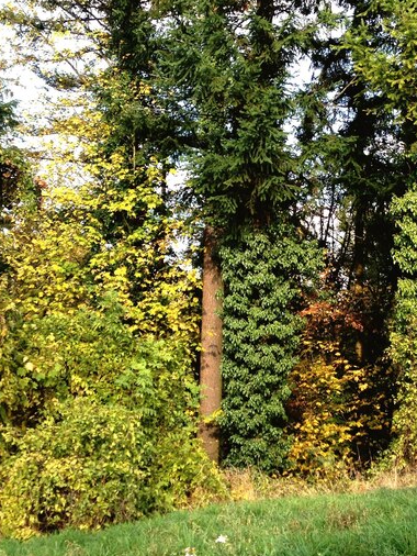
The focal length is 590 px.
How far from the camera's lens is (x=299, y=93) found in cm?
1126

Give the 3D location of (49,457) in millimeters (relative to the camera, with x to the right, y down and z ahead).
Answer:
(-1654, 1871, 6253)

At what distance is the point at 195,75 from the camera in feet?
35.6

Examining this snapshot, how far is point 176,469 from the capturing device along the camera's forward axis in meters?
7.78

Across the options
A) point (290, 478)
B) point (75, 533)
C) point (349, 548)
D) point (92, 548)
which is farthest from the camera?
point (290, 478)

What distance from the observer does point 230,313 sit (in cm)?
1182

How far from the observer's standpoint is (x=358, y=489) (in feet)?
24.1

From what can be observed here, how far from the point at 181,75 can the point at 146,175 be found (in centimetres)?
258

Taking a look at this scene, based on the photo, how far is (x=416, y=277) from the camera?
1035 cm

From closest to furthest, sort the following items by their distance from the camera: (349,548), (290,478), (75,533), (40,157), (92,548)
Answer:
(349,548), (92,548), (75,533), (290,478), (40,157)

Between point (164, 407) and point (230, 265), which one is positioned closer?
point (164, 407)

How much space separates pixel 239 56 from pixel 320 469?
8030 millimetres

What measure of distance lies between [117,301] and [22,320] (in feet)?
6.17

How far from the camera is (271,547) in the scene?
3.82m

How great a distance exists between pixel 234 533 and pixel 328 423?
9.04m

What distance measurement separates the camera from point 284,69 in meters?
11.6

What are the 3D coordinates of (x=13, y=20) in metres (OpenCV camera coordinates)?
(-5.16, -6.81, 15.40)

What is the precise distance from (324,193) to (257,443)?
18.6 ft

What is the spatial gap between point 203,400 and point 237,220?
12.2ft

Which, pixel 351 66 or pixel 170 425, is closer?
pixel 170 425

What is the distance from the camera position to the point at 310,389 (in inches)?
520

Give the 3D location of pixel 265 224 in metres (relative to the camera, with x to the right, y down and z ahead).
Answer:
(1.14, -1.07, 11.77)

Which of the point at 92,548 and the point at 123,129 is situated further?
the point at 123,129
